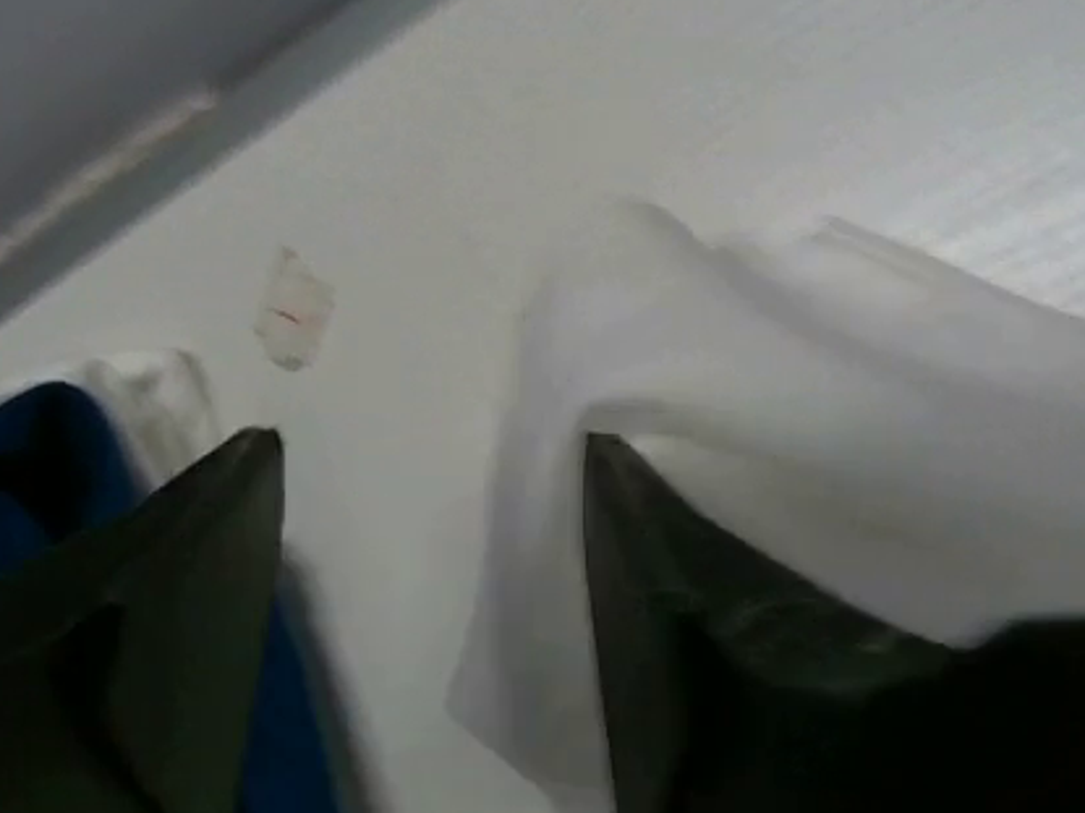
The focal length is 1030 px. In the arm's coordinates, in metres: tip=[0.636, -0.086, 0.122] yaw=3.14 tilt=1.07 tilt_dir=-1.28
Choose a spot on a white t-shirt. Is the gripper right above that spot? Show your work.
White t-shirt: pixel (903, 411)
Going straight down, the gripper lands at: (641, 455)
Error right in the image ≈ 0.057 m
Error up in the image ≈ 0.008 m
Image right, in the arm's axes = (cos(yaw), sin(yaw)) = (cos(3.14), sin(3.14)) = (-1.000, 0.002)
Image up, in the arm's axes = (-sin(yaw), cos(yaw)) = (-0.002, -1.000)
Move = error right × image right + error up × image up = 0.057 × (-1.000, 0.002) + 0.008 × (-0.002, -1.000) = (-0.057, -0.008) m
Goal = tip + move = (0.636, -0.086) + (-0.057, -0.008) = (0.579, -0.094) m
Distance to move = √((-0.057)² + (-0.008)²) = 0.058 m
Lined up (within 0.02 m)? 0.058 ≥ 0.02, so no
